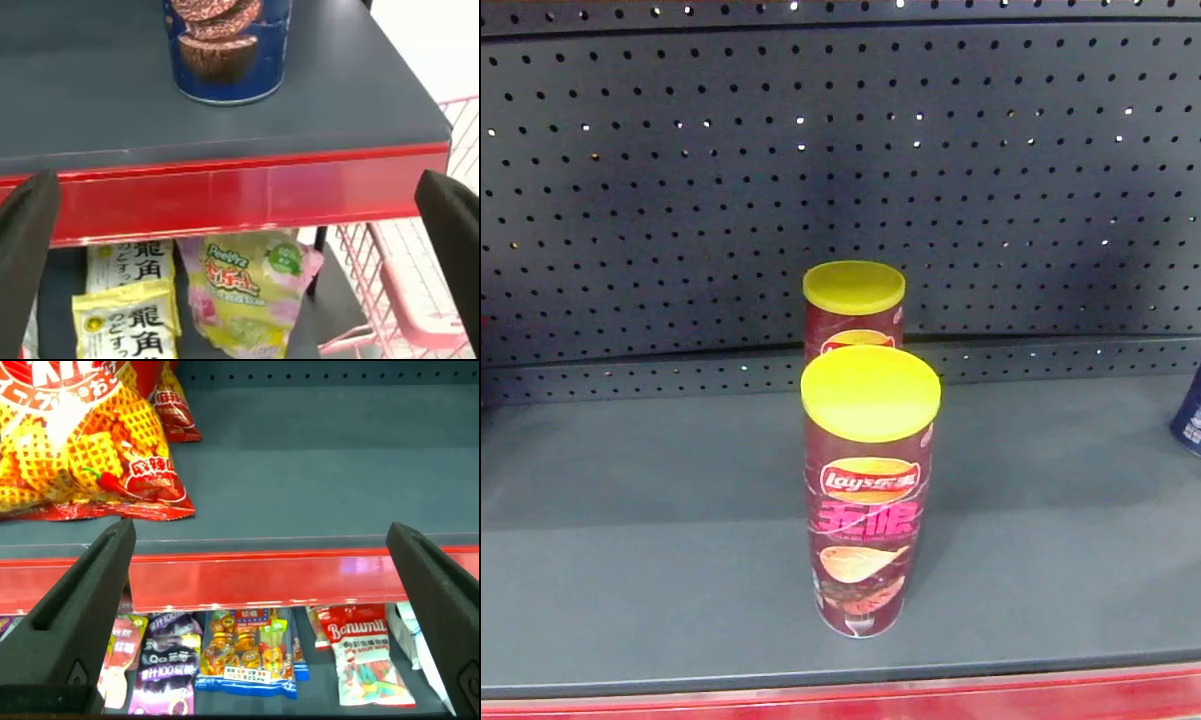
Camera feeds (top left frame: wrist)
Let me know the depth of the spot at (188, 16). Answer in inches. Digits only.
8.9
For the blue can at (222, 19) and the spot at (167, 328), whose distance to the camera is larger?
spot at (167, 328)
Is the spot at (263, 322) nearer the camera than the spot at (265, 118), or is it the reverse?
spot at (265, 118)
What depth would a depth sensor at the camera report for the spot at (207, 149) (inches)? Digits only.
9.1
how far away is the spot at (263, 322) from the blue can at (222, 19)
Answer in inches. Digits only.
12.7
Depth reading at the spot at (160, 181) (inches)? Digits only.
8.9
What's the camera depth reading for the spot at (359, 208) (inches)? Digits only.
9.5
